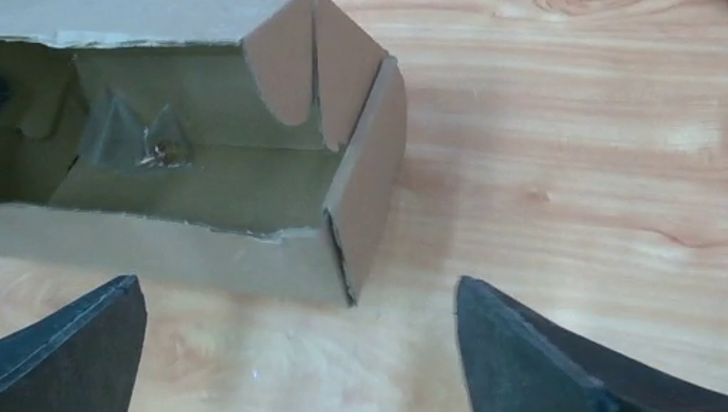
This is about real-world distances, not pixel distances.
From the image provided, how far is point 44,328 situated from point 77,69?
0.695ft

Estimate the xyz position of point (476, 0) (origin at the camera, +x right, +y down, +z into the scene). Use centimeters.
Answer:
(5.4, -10.1, 31.0)

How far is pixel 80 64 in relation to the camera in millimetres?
278

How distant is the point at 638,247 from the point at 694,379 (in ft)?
0.18

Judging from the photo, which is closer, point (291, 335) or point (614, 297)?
point (614, 297)

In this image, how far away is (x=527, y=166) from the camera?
10.97 inches

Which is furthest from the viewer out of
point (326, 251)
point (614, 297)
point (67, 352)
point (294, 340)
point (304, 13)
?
point (294, 340)

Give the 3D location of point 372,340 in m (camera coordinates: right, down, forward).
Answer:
(0.003, 0.059, 0.268)

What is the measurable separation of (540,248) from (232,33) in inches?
6.53

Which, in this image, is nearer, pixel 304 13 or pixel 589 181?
pixel 304 13

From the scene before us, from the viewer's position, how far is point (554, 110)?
0.28 m

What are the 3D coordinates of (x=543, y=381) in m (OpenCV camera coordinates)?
(0.031, 0.030, 0.108)

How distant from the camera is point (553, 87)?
11.33 inches

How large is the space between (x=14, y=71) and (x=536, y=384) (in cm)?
25.3

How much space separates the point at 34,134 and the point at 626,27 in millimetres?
276

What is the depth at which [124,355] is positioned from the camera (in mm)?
140

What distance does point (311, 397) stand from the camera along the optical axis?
0.27 m

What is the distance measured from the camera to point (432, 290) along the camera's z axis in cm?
27.0

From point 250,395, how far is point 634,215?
7.15 inches

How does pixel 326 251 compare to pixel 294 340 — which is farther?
pixel 294 340

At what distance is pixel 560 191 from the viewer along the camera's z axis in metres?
0.27

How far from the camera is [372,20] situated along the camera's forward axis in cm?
31.9

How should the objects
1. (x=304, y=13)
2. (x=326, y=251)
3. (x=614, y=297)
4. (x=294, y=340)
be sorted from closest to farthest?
(x=304, y=13) < (x=326, y=251) < (x=614, y=297) < (x=294, y=340)
